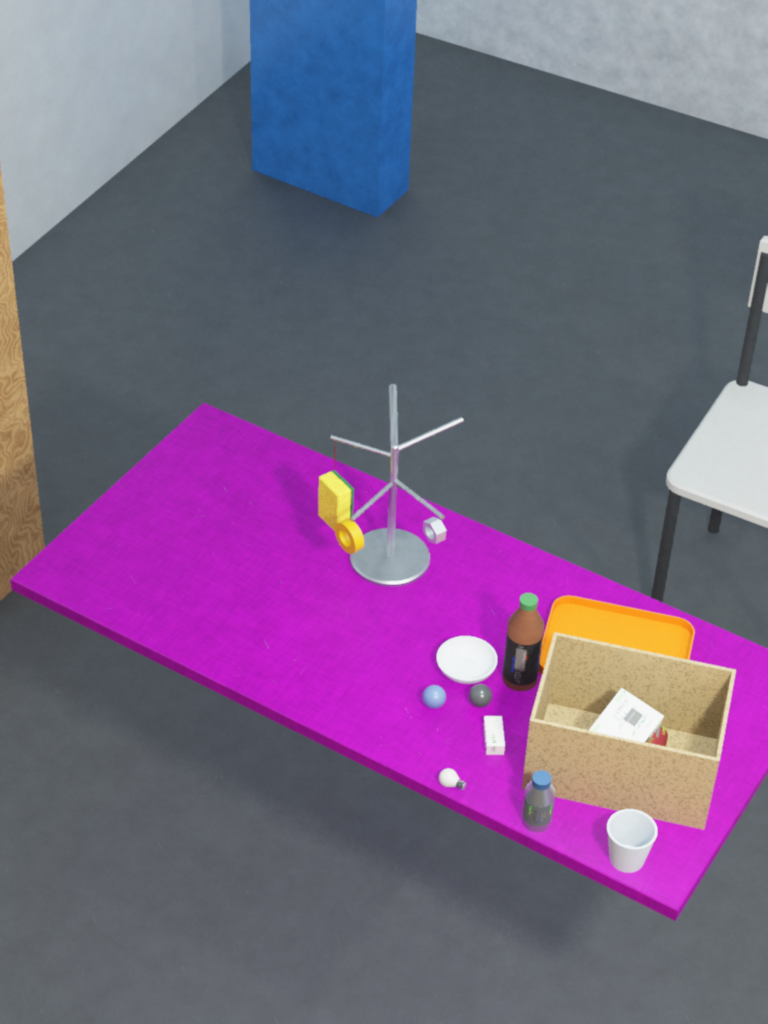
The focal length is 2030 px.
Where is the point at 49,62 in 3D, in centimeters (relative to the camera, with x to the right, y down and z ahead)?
(-90.0, -121.0, 545.0)

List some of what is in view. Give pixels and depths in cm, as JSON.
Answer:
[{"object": "bottle", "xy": [538, 802], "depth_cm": 318.8}]

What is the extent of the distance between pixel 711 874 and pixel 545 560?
2.907 feet

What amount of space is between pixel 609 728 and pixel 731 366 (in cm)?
231.5

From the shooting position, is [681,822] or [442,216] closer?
[681,822]

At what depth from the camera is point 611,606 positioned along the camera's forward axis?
3593 mm

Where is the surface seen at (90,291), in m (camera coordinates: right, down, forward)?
(-0.803, -0.603, 5.543)

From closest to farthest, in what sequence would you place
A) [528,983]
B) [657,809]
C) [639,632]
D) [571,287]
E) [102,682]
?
[657,809] → [639,632] → [528,983] → [102,682] → [571,287]

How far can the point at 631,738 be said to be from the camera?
10.692ft

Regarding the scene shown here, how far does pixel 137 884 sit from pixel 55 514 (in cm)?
112.7

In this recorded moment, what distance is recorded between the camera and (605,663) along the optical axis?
10.956 ft

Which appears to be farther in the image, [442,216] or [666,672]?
[442,216]

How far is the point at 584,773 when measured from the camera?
3237 millimetres

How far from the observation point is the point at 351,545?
3.490m

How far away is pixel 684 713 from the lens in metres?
3.370

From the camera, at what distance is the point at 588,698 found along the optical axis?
340.5 cm

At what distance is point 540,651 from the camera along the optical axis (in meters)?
3.418

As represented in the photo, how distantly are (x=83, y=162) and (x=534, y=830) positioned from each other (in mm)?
3156
